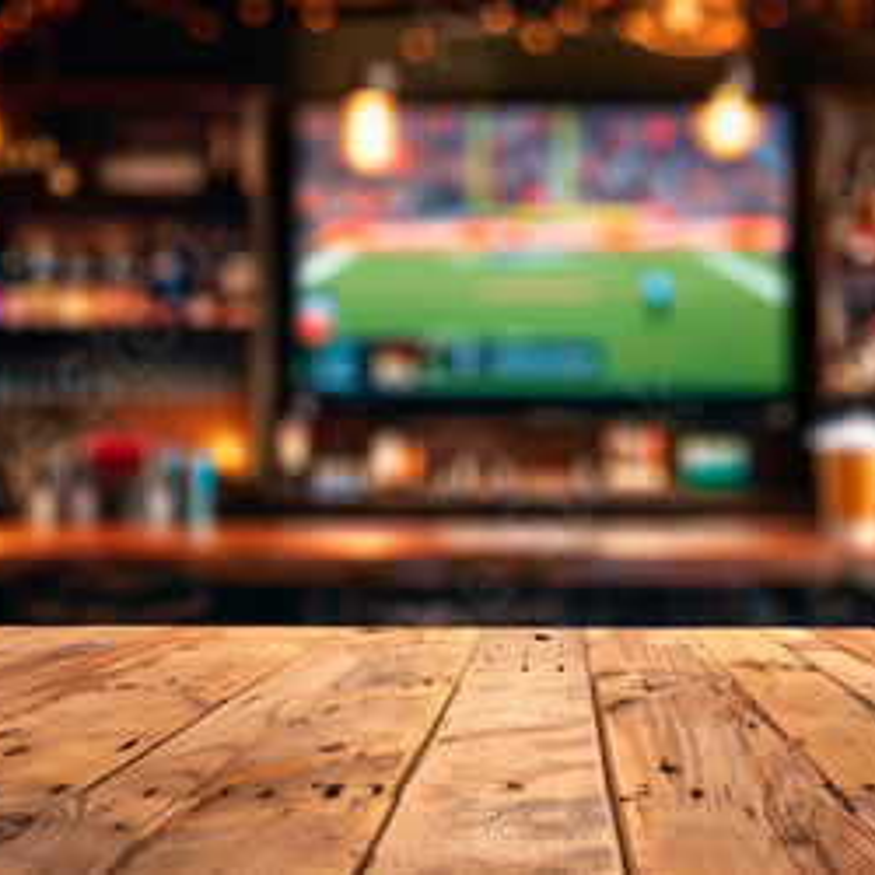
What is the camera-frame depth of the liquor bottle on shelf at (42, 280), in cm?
453.1
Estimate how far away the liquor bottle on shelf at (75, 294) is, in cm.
451.8
